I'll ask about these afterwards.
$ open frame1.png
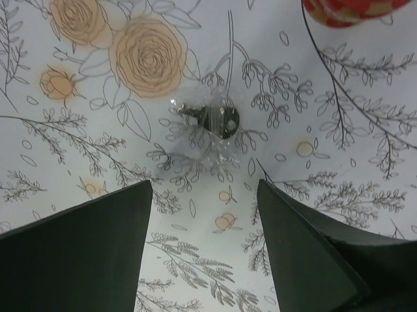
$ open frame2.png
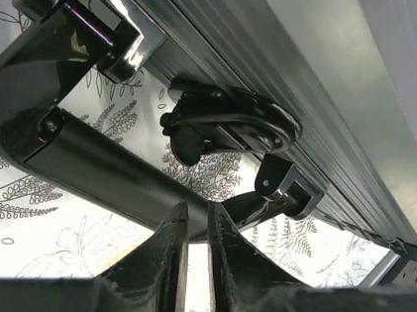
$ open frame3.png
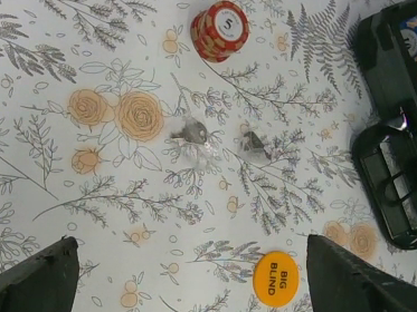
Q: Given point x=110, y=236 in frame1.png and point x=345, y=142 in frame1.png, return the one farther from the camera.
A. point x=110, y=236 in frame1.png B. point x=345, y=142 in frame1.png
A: B
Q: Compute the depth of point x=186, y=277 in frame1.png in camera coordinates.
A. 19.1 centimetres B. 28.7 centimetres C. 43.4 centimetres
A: A
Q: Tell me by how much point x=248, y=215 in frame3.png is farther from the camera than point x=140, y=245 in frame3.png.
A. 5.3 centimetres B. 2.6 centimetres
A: A
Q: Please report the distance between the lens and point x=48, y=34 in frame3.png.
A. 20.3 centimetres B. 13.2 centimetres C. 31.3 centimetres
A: C
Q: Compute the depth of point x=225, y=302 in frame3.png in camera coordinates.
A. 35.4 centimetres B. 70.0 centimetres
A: A
